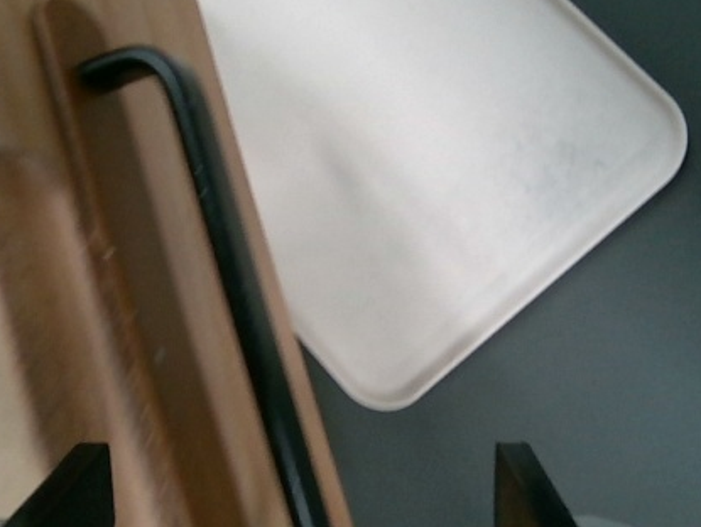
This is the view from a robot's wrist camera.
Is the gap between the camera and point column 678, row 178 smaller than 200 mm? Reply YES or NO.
NO.
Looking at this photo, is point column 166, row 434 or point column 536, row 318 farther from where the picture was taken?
Point column 536, row 318.
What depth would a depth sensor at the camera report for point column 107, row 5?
218 mm.
